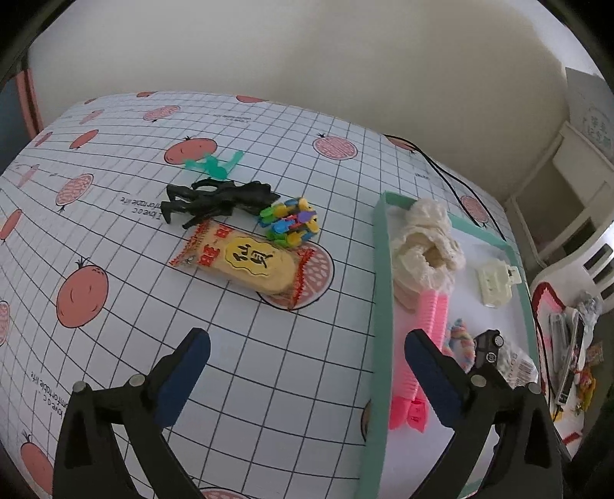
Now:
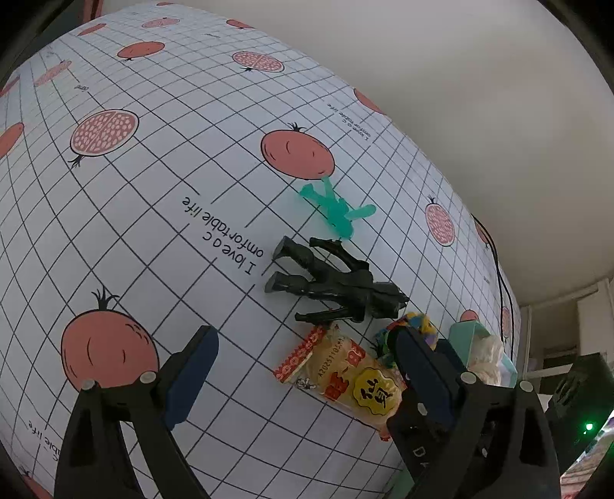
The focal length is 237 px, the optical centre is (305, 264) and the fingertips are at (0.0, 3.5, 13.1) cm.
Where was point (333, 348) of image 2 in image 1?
[205, 230]
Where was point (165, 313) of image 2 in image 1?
[112, 255]
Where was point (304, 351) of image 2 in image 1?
[190, 244]
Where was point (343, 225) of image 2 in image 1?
[219, 172]
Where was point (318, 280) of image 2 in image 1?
[194, 200]
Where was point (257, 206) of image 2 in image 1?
[163, 186]
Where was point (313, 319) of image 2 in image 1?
[194, 222]
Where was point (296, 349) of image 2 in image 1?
[186, 245]
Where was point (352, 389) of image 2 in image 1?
[224, 254]
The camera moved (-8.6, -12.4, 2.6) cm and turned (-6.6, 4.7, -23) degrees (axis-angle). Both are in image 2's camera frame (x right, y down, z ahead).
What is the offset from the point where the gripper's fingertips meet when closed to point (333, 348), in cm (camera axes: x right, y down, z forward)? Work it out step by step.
Same point in image 1: (205, 230)
Lens distortion: small
Corrected for the turn = (205, 230) rotated by (6.6, -4.7, 23) degrees = (207, 157)
Shift in y = 157 - 348 = -191 px
Pixels from centre = 157 - 264 = -107 px
Depth = (focal length × move down - pixels from centre × move ahead) / shift = (237 × (-12.4) - (-107) × 2.6) / (-191) = (-2938.8 - (-278.2)) / (-191) = -2660.6 / (-191) = 13.9 cm
Right of the camera ≈ 1.7 cm
Down from the camera ≈ 5.2 cm
From the fingertips = (right, down, depth) - fingertips = (1.7, 5.2, 13.9) - (0.0, 3.5, 13.1) = (1.7, 1.7, 0.8) cm
Would closing now pinch that exact spot? no
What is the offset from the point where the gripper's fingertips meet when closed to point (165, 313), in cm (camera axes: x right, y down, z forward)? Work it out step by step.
Same point in image 1: (112, 255)
Lens distortion: too large to triangulate
Depth ≈ 11.6 cm
Right of the camera ≈ -8.0 cm
Down from the camera ≈ 2.8 cm
From the fingertips = (right, down, depth) - fingertips = (-8.0, 2.8, 11.6) - (0.0, 3.5, 13.1) = (-8.0, -0.7, -1.5) cm
Would closing now pinch that exact spot? no
